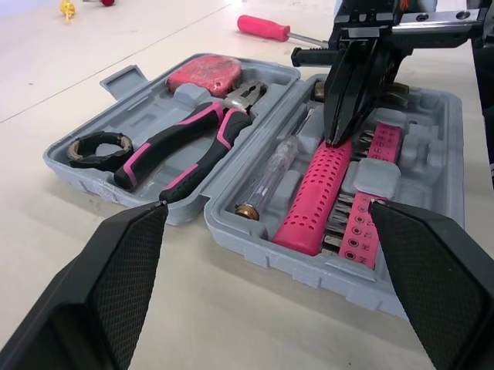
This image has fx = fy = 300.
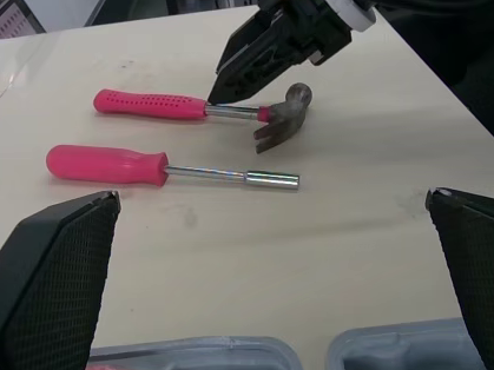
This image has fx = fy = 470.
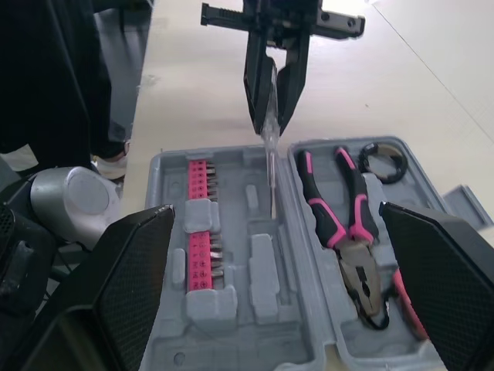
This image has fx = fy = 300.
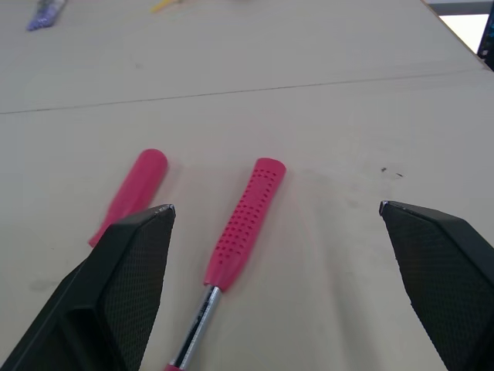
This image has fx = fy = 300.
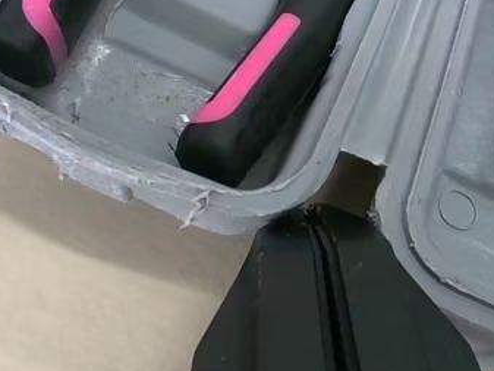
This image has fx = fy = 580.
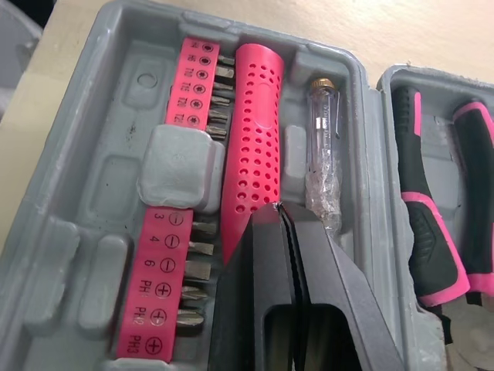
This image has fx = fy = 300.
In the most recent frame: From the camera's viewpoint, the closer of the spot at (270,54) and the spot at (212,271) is the spot at (212,271).
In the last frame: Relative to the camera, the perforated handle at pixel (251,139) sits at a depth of 11.9 cm.
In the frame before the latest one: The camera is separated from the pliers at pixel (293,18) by 10.2 cm.
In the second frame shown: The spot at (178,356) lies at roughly 18.8 cm from the camera.
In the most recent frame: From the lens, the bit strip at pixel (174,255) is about 10.0 cm away.
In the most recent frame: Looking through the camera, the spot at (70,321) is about 9.2 cm away.
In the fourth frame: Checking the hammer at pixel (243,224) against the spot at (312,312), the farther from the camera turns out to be the hammer at pixel (243,224).
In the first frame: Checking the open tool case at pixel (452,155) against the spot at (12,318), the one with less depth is the spot at (12,318).
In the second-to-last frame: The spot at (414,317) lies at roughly 6.8 cm from the camera.
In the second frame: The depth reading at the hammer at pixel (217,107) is 36.1 cm.
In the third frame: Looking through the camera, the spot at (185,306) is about 20.8 cm away.
